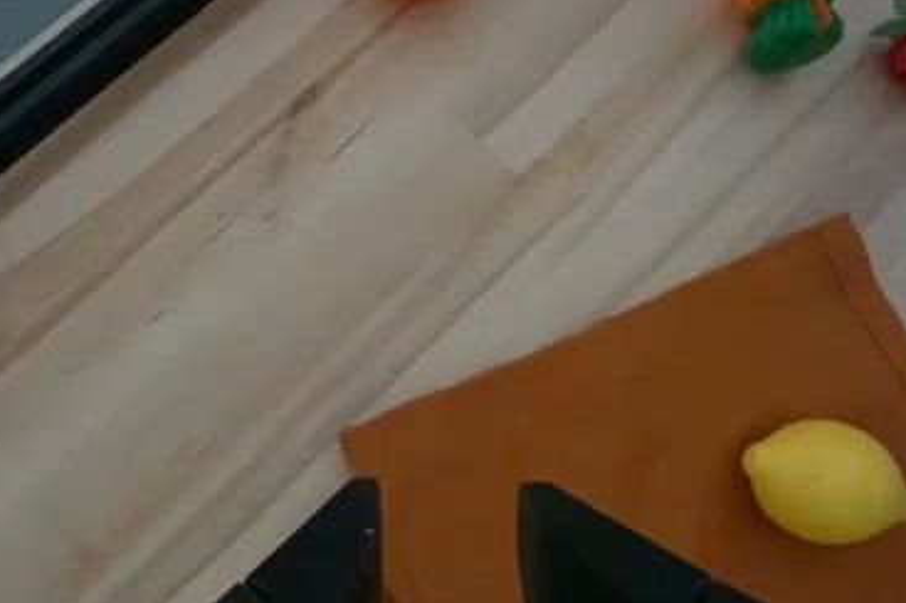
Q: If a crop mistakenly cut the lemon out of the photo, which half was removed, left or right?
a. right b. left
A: a
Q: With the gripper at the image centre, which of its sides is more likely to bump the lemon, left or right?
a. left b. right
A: b
